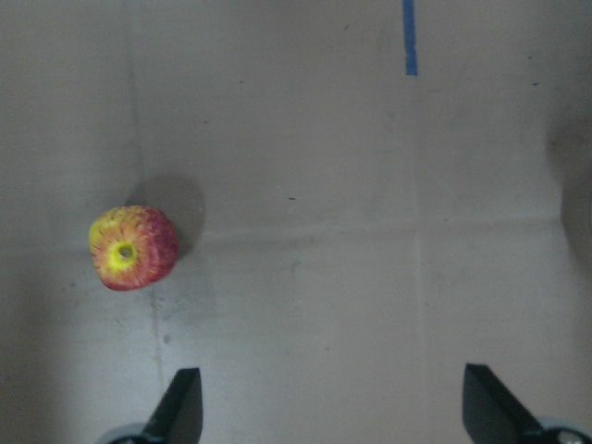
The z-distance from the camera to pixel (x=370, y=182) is 15.1 inches.
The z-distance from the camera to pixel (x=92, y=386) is 15.6 inches.
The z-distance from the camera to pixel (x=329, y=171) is 15.1 inches.
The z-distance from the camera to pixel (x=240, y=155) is 15.1 inches.
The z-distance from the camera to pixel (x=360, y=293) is 15.3 inches.
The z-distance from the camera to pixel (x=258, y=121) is 15.0 inches.
